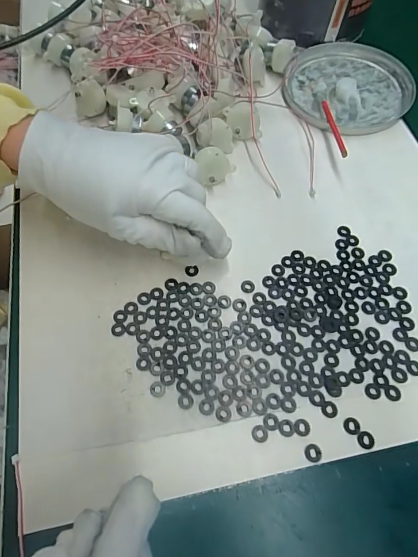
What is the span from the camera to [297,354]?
0.919ft

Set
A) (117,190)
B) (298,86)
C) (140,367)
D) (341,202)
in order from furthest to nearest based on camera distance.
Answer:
(298,86), (341,202), (140,367), (117,190)

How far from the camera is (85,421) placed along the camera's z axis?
0.838ft

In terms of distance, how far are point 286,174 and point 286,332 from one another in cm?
15.2

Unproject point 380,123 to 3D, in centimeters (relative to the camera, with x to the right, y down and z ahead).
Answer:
(16.9, -15.7, 38.0)

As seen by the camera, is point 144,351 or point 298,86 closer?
point 144,351

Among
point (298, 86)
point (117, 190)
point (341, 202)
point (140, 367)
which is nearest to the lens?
point (117, 190)

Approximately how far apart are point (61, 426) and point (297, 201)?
0.855 feet

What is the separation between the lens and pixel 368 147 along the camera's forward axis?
36.8 centimetres

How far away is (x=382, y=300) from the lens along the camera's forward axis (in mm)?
301

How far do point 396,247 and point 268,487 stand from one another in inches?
8.25

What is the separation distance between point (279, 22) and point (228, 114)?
15.8 cm

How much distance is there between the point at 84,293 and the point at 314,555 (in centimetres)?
22.8

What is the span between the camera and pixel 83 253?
1.017 ft

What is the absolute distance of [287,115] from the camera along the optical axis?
377mm

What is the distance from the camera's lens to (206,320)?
0.946 ft

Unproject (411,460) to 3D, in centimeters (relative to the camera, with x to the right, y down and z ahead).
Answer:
(12.7, 11.5, 25.5)

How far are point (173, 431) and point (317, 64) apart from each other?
402 mm

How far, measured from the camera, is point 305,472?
250mm

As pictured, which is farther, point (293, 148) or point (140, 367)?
point (293, 148)

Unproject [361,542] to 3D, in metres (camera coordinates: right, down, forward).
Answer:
(0.088, 0.153, 0.235)

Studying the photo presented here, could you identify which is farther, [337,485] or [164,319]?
[164,319]

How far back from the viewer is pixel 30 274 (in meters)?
0.303
